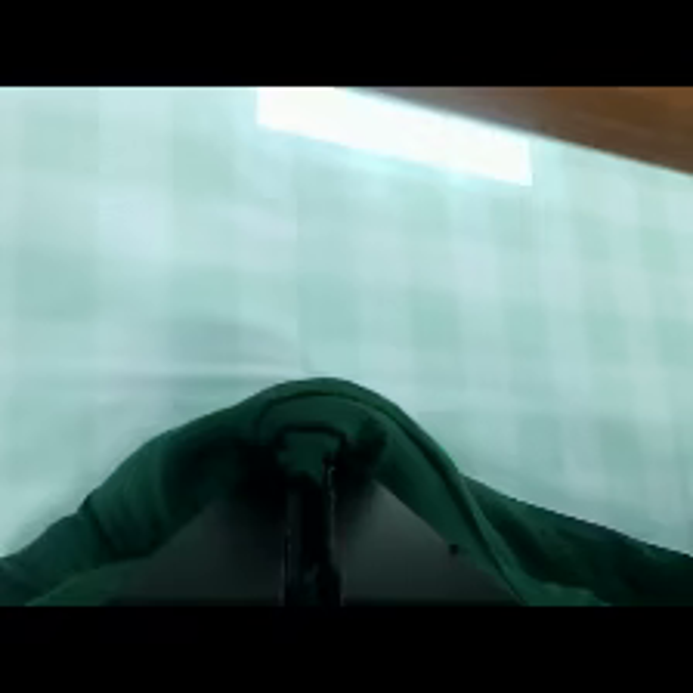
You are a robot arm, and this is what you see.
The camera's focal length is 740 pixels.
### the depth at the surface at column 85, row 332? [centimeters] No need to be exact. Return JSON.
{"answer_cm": 38}

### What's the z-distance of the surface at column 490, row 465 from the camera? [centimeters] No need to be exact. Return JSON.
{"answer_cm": 47}

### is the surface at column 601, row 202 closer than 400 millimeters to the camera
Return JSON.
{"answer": false}

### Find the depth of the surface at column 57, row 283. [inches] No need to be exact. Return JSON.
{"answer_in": 15}

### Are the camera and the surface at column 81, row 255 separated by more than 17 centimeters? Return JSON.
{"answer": true}

